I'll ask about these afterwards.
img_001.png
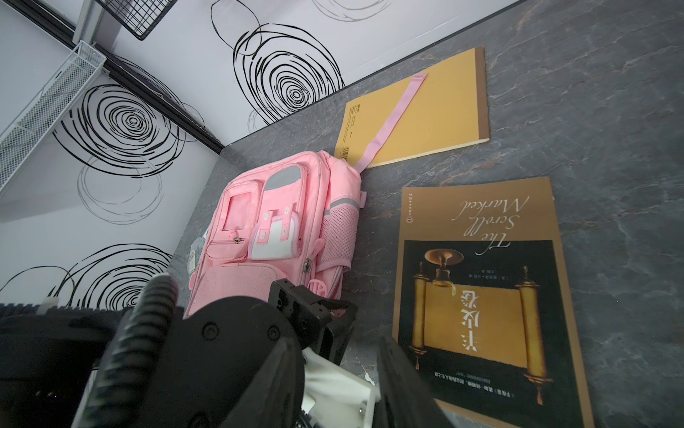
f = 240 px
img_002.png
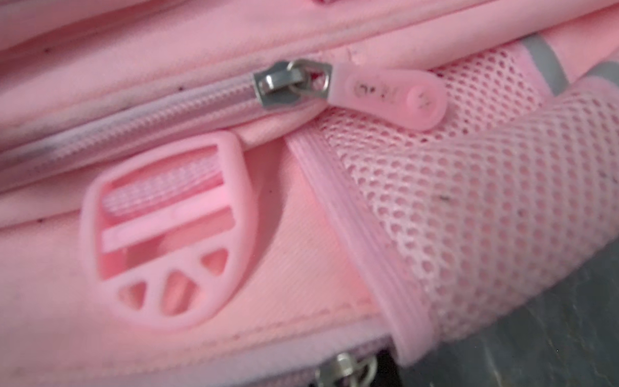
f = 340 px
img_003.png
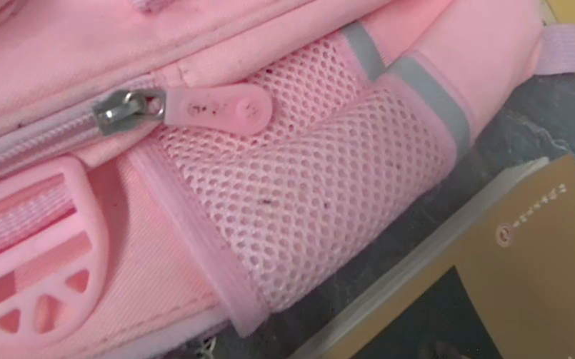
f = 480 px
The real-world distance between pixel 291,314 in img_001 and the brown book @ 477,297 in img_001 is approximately 17.6 cm.
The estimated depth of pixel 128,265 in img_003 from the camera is 12.3 cm.
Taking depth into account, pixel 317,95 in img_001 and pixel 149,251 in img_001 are 67.4 cm apart.
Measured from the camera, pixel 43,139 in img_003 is 11.4 cm away.
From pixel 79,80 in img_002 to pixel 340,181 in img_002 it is 5.6 cm.
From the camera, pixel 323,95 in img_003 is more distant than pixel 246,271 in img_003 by 2.4 cm.
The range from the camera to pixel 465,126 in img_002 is 8.0 cm.
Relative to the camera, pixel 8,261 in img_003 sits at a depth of 11.4 cm.
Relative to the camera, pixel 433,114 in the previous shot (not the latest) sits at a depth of 7.6 cm.
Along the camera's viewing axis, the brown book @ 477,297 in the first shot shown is 22.8 cm out.
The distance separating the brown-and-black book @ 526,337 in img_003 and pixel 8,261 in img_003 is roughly 16.5 cm.
